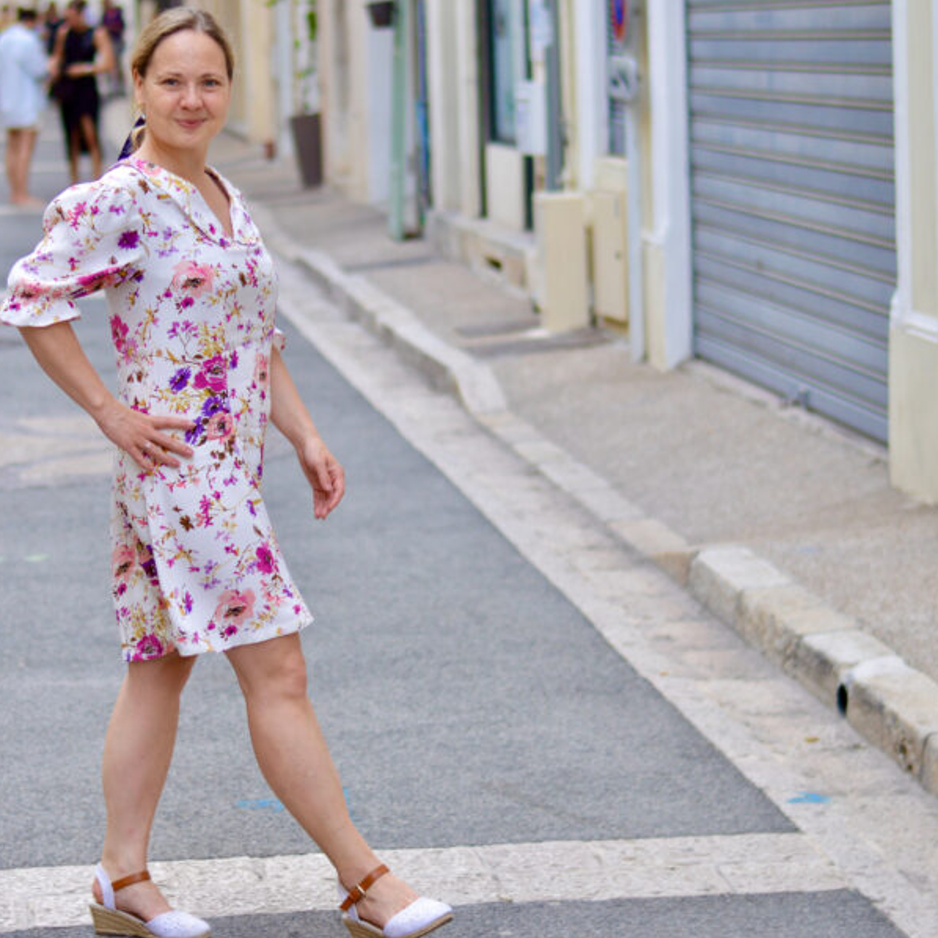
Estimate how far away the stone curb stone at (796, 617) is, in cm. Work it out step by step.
Endpoints: (737, 626), (855, 626)
Actual size ≈ 31.7 cm
Size in the image = 855 - 737 = 118 px
Focal length ≈ 2410 px
Depth = focal length * actual size / size in the image = 2410 * 31.7 / 118 = 647.4 cm
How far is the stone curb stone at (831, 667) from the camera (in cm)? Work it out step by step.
Endpoints: (807, 686), (864, 632)
Actual size ≈ 19.6 cm
Size in the image = sqrt((864 - 807)^2 + (686 - 632)^2) = 79 px
Depth = focal length * actual size / size in the image = 2410 * 19.6 / 79 = 597.9 cm
